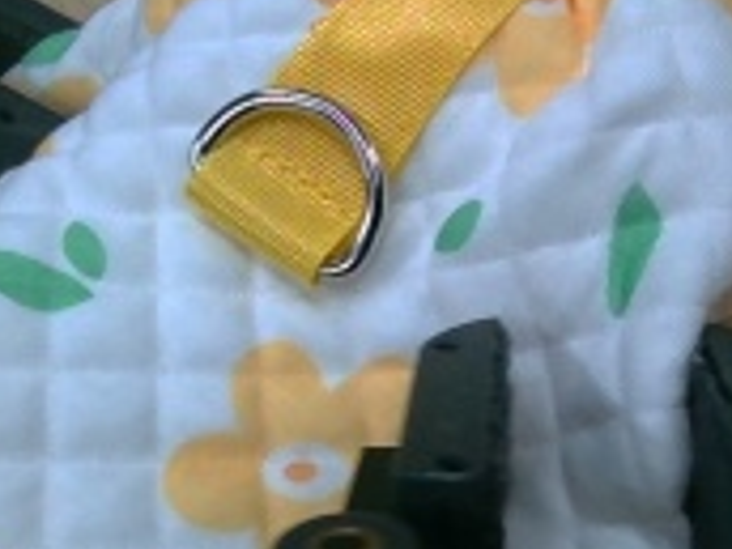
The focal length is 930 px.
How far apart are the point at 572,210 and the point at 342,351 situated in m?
0.028

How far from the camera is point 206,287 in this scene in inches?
3.97

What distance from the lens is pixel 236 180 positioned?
0.329 feet

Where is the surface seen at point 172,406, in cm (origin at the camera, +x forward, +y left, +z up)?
(9.6, 1.9, -1.3)

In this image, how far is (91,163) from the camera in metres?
0.107

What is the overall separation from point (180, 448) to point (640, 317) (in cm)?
4.7

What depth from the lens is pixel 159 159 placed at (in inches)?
4.17

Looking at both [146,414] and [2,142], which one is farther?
[2,142]

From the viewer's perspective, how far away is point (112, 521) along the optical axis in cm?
9.1

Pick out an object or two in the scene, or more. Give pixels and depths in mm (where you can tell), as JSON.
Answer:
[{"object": "metal D-ring", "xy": [287, 185]}, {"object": "cloth", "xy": [36, 423], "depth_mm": 94}]

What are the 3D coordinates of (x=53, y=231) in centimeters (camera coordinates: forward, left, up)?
(10.3, 3.2, 0.4)

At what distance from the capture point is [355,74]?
0.332 ft

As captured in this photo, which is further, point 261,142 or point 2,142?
point 2,142

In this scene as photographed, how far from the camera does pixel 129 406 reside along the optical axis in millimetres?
96

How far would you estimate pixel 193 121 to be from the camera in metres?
0.106

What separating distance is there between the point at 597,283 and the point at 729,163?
0.061 feet

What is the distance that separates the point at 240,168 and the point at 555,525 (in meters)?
0.049
